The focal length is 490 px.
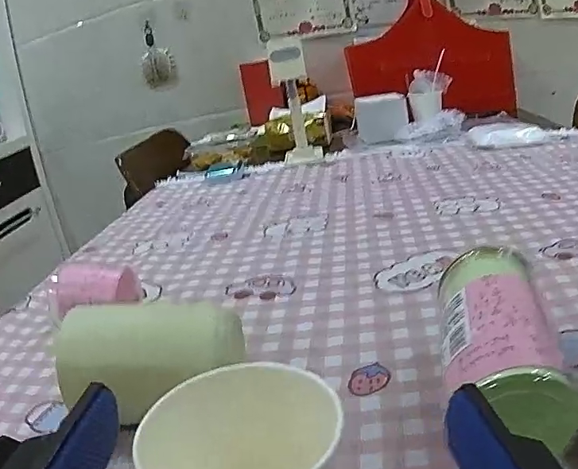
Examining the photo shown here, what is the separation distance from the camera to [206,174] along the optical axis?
862 mm

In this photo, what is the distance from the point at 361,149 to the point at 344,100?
0.489 meters

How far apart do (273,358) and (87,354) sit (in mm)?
134

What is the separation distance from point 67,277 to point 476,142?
0.670m

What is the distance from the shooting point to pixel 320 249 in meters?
0.508

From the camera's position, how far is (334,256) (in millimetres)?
483

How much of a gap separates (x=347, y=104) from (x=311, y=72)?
0.141 metres

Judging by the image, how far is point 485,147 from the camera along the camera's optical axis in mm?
774

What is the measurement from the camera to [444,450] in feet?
0.753

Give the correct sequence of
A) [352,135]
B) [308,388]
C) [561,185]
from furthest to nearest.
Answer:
[352,135]
[561,185]
[308,388]

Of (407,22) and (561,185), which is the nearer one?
(561,185)

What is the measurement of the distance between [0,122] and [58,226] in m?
0.430

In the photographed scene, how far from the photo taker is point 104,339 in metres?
0.261

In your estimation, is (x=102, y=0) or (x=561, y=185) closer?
(x=561, y=185)

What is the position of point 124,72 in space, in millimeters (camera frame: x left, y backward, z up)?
(498, -1387, 498)

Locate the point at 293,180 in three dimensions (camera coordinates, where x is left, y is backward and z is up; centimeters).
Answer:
(-0.8, -78.5, 8.7)

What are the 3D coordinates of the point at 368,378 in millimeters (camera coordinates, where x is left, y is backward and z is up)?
(-50, -299, -91)

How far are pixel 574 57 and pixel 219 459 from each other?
1463 millimetres

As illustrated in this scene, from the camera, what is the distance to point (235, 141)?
1.012 metres

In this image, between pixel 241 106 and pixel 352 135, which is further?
pixel 241 106

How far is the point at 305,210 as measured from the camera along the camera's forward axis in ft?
2.086

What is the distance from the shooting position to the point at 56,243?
1.581 meters

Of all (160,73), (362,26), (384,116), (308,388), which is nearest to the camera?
(308,388)
